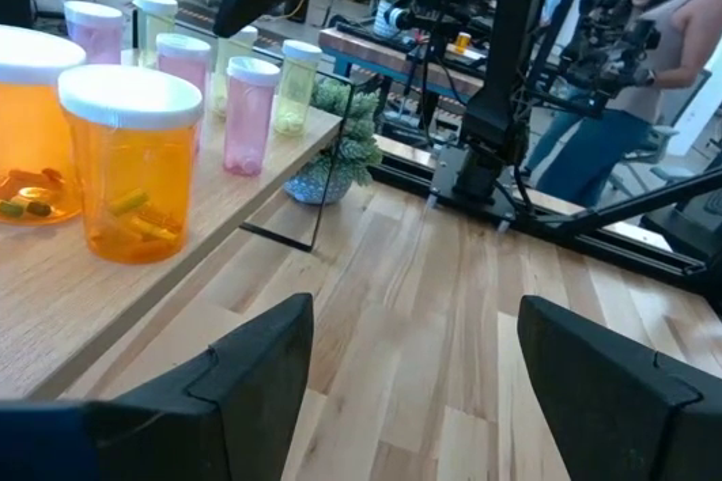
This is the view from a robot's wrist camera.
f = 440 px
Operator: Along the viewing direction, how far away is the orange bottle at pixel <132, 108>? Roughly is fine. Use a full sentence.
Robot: The camera sees the orange bottle at pixel <132, 108> at a depth of 14 centimeters.
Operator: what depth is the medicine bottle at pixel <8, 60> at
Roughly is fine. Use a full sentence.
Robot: In camera coordinates, the medicine bottle at pixel <8, 60> has a depth of 15 centimeters.
